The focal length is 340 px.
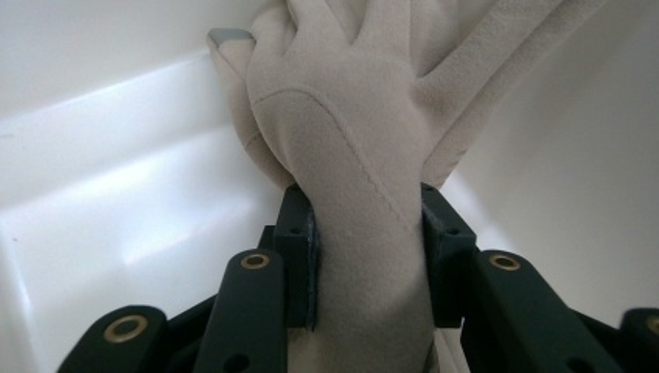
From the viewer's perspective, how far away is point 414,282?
0.08m

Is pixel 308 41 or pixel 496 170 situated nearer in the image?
pixel 308 41

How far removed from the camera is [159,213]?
169 millimetres

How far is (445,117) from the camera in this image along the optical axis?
0.398 ft

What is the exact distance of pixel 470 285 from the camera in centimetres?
7.3

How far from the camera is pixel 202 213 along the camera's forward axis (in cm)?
17.2

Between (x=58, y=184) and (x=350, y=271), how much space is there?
16.8 centimetres

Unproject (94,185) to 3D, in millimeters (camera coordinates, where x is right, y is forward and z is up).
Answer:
(-120, 170, 1)

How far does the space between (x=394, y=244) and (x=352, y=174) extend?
0.82 inches

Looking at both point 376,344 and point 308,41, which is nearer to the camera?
point 376,344

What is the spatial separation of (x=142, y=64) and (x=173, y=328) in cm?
18.0

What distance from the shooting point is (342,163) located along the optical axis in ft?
0.30

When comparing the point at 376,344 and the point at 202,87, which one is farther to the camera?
the point at 202,87

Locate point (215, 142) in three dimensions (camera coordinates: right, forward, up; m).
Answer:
(-0.063, 0.185, 0.025)

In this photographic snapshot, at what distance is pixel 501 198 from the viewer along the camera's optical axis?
0.626 ft

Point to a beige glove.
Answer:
(342,117)

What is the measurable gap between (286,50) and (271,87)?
0.03 metres

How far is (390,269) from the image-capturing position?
8.1cm
